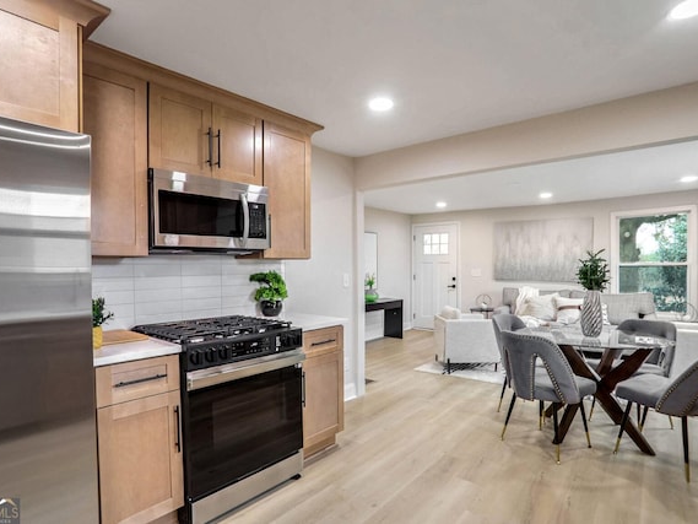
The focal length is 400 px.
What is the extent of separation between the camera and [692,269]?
19.3 ft

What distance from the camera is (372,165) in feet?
13.1

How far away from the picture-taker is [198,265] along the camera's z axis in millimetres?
2731

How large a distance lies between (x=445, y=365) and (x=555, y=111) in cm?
327

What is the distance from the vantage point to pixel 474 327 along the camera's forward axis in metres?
4.89

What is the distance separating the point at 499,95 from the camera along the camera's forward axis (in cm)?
261

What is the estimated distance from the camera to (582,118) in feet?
9.35

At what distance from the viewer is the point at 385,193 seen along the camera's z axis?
5.83 meters

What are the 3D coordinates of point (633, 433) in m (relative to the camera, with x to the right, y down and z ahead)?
(2.01, 1.22, 2.91)

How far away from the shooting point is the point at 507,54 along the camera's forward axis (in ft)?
6.89

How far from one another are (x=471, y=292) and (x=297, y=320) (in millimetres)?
5644

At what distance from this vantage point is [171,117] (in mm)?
2255

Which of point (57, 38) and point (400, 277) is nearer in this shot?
point (57, 38)

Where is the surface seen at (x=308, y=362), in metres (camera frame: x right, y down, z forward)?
(-0.27, 0.67, 2.66)

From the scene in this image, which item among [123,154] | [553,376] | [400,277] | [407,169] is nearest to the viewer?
[123,154]

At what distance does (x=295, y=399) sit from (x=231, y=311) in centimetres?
84

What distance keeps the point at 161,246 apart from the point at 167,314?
1.95ft

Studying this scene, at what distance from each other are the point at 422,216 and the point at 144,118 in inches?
267

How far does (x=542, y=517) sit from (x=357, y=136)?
9.52 ft

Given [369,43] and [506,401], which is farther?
[506,401]

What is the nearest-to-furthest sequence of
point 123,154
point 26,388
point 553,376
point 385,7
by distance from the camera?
1. point 26,388
2. point 385,7
3. point 123,154
4. point 553,376

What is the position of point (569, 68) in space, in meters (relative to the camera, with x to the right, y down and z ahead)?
(1.22, -1.07, 2.26)

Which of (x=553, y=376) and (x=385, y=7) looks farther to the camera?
(x=553, y=376)
